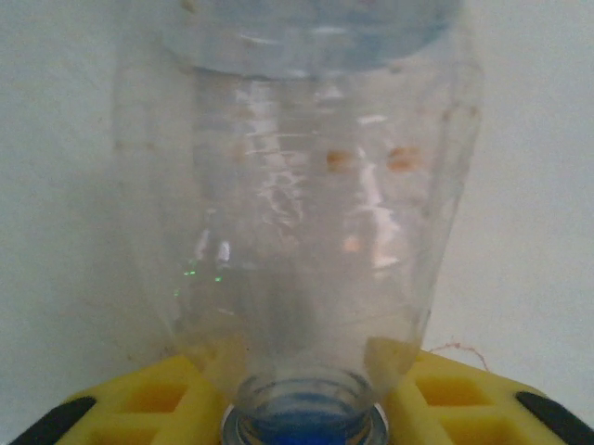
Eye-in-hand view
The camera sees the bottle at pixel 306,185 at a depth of four inches.
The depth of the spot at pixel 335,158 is four inches.
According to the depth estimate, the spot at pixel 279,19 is four inches from the camera.
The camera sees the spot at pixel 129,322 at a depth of three inches.
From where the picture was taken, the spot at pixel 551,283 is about six inches away.
